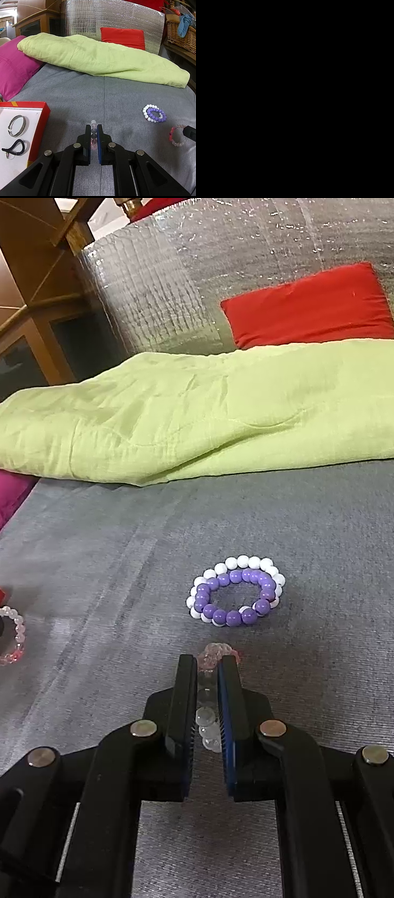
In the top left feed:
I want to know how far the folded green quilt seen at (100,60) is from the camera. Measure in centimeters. 32.6 cm
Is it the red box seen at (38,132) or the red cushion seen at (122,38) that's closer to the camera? the red box
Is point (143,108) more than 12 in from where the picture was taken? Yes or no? no
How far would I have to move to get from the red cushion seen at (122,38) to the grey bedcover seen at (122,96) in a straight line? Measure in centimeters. 68.2 cm
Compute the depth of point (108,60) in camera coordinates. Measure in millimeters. 333 mm
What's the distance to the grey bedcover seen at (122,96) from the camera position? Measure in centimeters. 26.7 cm
